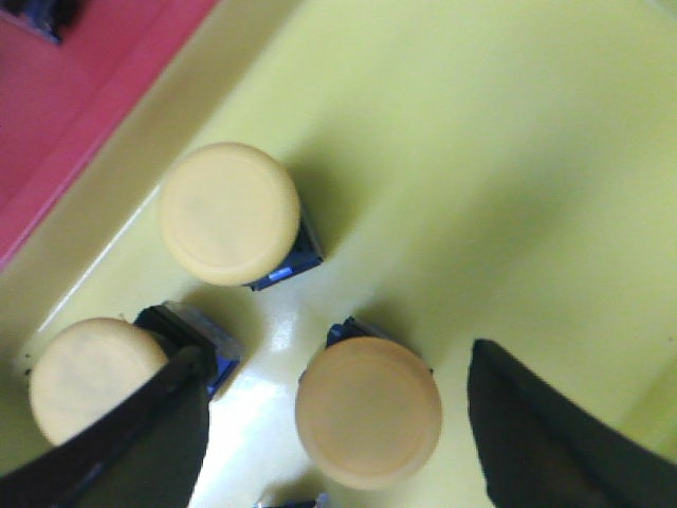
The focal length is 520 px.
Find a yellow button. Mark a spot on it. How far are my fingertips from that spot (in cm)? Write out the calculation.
Where the fingertips would meet: pixel (348, 384), depth ~ 11.7 cm
Yellow button: pixel (229, 198), depth ~ 13.7 cm
Forward = object depth - fingertip depth = 13.7 - 11.7 = 2.0 cm
Right of the fingertips ~ -3.1 cm
Down from the fingertips ~ -4.3 cm
Straight-line distance = sqrt(forward**2 + right**2 + down**2) = sqrt(2.0**2 + (-3.1)**2 + (-4.3)**2) = 5.7 cm
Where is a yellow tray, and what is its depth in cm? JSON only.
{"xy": [478, 150], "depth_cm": 20.9}
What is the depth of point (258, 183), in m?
0.14
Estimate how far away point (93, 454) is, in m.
0.07
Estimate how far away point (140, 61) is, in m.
0.19
